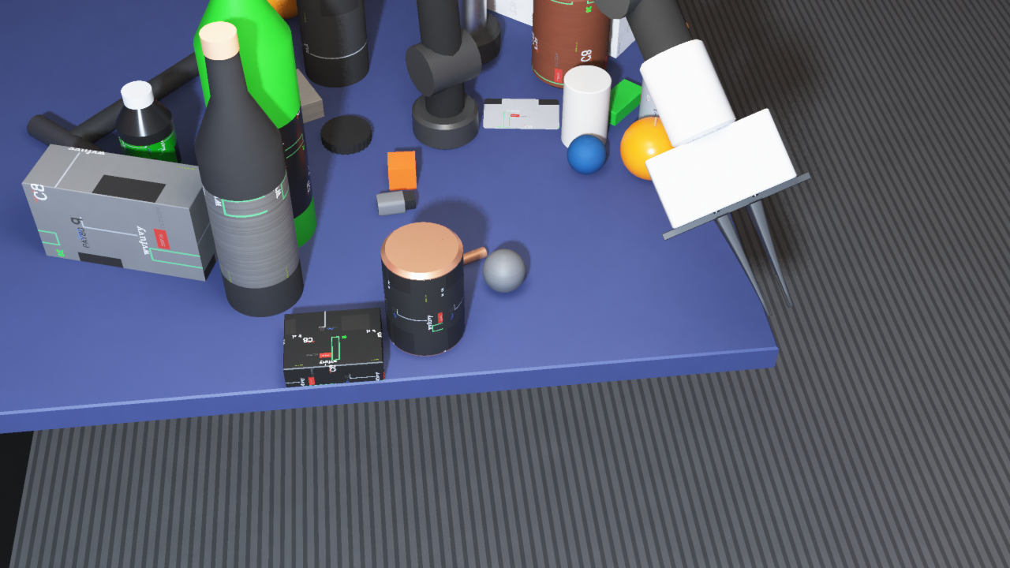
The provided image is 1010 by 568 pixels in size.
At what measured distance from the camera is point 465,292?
125.0 cm

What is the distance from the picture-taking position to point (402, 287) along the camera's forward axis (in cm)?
112.6

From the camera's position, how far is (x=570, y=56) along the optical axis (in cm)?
144.2

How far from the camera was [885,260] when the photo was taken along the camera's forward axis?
2.21 m

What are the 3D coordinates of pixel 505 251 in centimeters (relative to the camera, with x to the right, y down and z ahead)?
(0.0, -3.2, 123.1)

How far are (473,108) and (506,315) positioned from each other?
28.5 cm

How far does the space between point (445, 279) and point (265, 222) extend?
0.17m

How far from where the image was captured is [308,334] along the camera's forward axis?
1174 mm

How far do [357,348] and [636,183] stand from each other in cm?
38.2

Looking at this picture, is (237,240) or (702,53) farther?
(237,240)

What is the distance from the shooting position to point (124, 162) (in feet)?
4.05

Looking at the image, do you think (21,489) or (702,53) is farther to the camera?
(21,489)

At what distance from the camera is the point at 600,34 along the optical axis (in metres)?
1.44

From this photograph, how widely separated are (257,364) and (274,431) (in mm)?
777

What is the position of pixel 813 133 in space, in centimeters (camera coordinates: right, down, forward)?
(59.6, -29.1, 245.2)

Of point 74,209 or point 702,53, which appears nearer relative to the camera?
point 702,53

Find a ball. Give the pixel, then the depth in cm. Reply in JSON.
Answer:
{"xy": [586, 154], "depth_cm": 134.5}

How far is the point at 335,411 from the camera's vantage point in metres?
1.96

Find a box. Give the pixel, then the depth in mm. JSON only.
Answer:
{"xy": [333, 347], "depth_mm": 1163}
